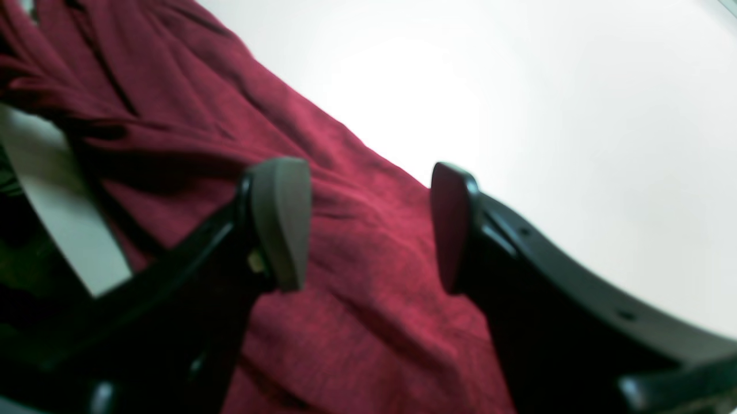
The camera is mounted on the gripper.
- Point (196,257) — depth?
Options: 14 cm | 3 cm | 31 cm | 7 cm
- 7 cm
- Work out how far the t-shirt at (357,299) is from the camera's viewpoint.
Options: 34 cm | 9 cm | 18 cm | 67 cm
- 18 cm
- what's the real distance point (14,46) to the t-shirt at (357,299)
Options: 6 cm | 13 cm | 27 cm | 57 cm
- 27 cm
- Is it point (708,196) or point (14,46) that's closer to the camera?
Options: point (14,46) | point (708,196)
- point (14,46)
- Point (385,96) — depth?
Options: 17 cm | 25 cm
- 25 cm
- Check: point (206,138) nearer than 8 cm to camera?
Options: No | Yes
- No
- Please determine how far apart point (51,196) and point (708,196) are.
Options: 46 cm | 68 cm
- 46 cm
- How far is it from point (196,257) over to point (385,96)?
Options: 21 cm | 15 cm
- 21 cm
